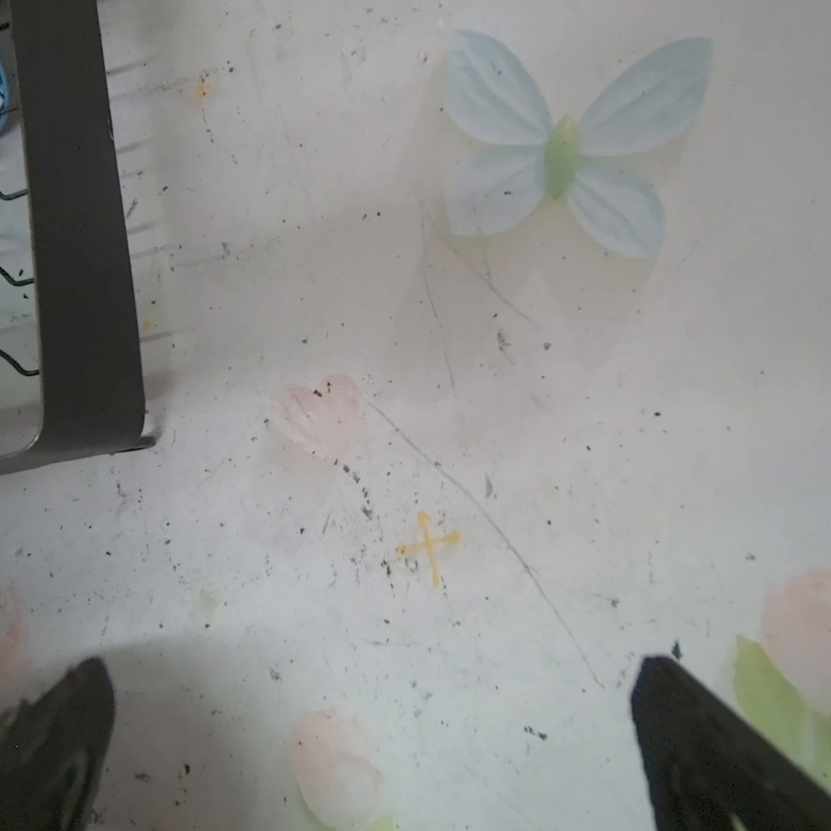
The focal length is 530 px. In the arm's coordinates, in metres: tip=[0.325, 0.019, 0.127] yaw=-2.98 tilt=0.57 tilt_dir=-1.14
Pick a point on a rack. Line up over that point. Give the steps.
Rack: at (85, 373)
Spot straight below the gripper: (419, 547)
Gap right in the picture ≈ -0.106 m
Gap up in the picture ≈ 0.061 m
Picture right, in the arm's axes = (cos(yaw), sin(yaw)) = (cos(-2.98), sin(-2.98)) = (-0.987, -0.161)
Picture up, in the arm's axes = (-sin(yaw), cos(yaw)) = (0.161, -0.987)
Move = gap right · picture right + gap up · picture up = -0.106 · (-0.987, -0.161) + 0.061 · (0.161, -0.987) = (0.114, -0.043) m
Goal = tip + move = (0.325, 0.019) + (0.114, -0.043) = (0.439, -0.024) m
Length of the move = √(0.114² + (-0.043)²) = 0.122 m
Lined up already (within 0.02 m)? 0.122 ≥ 0.02, so no
